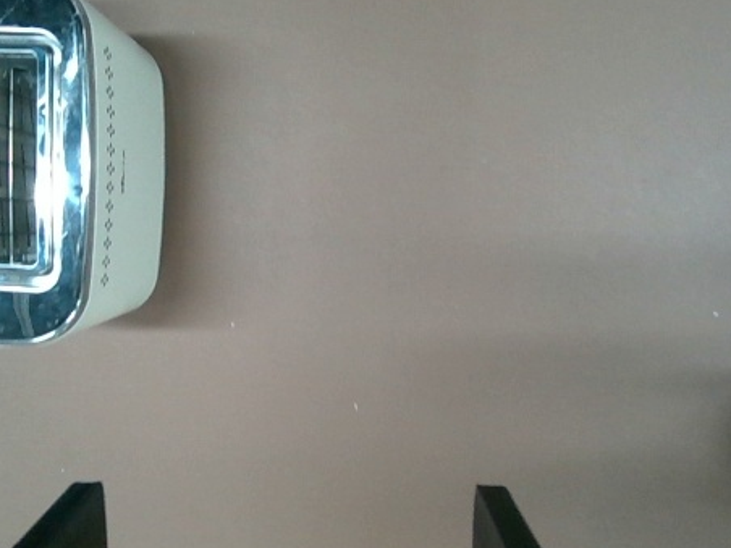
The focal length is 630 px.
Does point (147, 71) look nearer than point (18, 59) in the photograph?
No

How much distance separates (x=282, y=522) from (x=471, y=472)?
0.185 meters

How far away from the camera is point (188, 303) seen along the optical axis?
57.7 cm

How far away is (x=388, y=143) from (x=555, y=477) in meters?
0.345

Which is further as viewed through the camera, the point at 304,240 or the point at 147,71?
the point at 304,240

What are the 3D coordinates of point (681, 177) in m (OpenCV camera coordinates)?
(0.280, -0.086, 0.574)

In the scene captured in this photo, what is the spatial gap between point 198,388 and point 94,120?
27.5cm

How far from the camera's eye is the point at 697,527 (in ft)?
1.939

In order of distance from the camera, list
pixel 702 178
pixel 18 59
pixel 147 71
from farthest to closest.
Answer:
pixel 702 178 → pixel 147 71 → pixel 18 59

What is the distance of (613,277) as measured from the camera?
0.578m

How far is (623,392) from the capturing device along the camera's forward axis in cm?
58.4

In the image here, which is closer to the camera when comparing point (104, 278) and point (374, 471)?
point (104, 278)

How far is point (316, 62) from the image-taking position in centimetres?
56.6

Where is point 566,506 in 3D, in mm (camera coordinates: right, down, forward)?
(187, 217, 589)

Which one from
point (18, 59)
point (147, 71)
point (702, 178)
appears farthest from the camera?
point (702, 178)

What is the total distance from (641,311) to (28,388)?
1.897 feet

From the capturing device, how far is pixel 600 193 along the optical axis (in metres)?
0.574

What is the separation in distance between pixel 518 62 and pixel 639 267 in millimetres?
214

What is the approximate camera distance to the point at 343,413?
1.913 feet

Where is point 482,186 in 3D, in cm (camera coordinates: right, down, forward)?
(10.5, -7.8, 57.3)

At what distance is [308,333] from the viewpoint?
1.899ft

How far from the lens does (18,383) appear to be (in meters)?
0.580

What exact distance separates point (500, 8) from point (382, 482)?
444 mm
